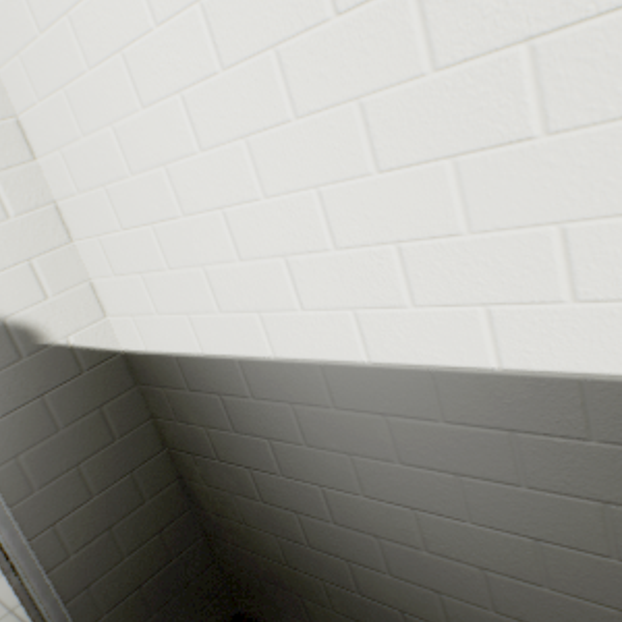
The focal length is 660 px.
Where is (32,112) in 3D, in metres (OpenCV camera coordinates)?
(-1.04, -0.72, 2.51)

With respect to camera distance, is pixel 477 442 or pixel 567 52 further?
pixel 477 442

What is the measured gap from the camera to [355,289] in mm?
1778

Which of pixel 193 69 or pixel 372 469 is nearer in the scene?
pixel 193 69

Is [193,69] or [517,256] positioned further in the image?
[193,69]

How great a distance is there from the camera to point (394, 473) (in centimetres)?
198

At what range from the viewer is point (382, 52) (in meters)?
1.45

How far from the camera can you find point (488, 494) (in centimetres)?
176

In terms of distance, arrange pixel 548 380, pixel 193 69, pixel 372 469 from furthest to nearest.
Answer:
pixel 372 469
pixel 193 69
pixel 548 380

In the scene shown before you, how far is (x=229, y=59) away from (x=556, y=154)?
0.87m

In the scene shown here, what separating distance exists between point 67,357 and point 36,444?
0.37m

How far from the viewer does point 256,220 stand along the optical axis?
1.93 meters

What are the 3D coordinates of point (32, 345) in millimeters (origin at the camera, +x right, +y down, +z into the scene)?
(-1108, 147, 2585)

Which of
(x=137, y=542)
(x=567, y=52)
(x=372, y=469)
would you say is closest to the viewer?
(x=567, y=52)

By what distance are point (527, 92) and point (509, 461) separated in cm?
87

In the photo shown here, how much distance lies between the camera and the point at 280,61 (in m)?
1.64

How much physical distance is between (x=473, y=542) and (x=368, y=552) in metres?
0.50

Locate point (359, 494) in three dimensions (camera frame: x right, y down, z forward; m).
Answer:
(0.16, 0.62, 2.14)

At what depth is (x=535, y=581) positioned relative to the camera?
177cm

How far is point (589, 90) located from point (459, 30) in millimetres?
273

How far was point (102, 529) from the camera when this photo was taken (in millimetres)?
2755

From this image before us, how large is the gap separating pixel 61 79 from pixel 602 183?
1.79 metres

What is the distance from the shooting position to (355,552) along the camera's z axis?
231 cm
